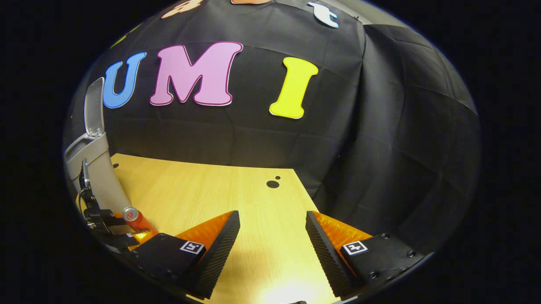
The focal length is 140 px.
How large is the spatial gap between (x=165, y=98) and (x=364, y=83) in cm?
94.9

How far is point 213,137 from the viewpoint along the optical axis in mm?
571

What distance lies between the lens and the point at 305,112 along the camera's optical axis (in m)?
0.601

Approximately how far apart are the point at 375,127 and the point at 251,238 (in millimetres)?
743

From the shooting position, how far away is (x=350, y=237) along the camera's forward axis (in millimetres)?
77

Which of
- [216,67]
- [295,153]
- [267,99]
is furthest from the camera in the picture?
[295,153]

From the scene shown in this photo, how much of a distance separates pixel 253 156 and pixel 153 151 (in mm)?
523

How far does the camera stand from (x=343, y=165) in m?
0.732

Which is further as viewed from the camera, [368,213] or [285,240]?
[368,213]

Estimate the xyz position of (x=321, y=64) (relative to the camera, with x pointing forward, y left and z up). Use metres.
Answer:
(0.490, -0.230, 0.446)

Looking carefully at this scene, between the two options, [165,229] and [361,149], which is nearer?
[165,229]

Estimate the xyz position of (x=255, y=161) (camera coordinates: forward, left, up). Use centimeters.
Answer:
(68.8, 7.4, -5.3)

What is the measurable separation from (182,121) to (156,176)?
0.297 meters

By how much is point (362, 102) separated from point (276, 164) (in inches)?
23.87

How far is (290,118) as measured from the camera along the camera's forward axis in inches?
23.66

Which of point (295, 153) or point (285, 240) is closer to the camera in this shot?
point (285, 240)

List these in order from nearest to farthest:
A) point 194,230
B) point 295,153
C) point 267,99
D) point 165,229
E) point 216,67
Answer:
point 194,230
point 165,229
point 216,67
point 267,99
point 295,153

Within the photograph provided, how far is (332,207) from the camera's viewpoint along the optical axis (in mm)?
775

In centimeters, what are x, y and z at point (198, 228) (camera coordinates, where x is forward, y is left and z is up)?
(9.6, 6.3, -7.7)

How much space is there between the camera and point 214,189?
496mm

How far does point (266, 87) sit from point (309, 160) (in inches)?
19.02

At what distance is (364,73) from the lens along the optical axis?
20.89 inches

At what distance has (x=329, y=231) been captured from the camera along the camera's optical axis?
3.64 inches
